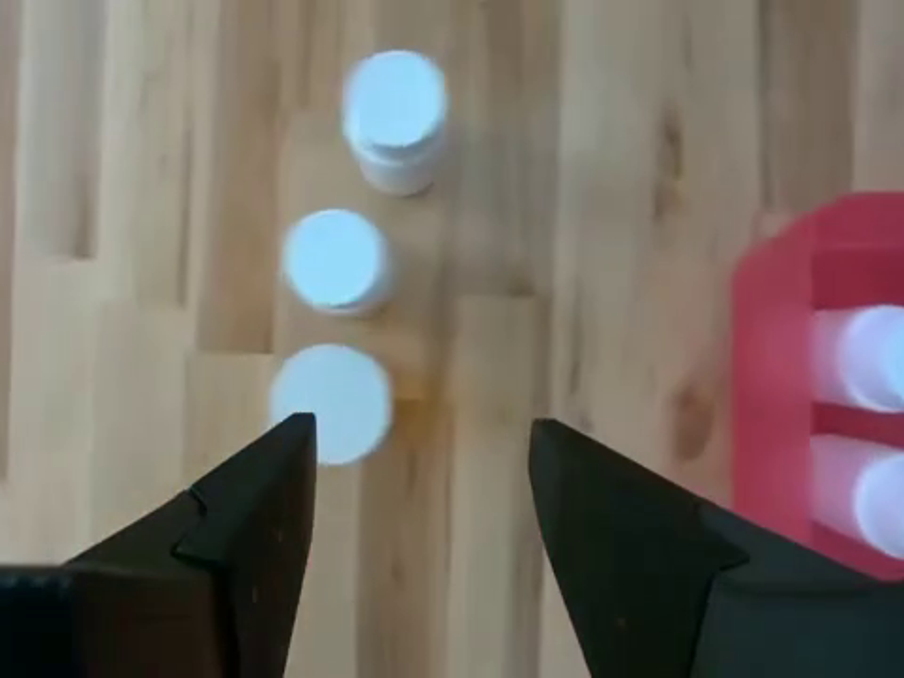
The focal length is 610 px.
Q: Is the red basket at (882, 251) left or right of the robot hand?
A: right
Q: How close are the fingertips to the white bottle at (396, 95), distance-wise?
A: about 15.6 centimeters
Q: How far to go forward till I'm level with the red basket?
A: about 17.7 centimeters
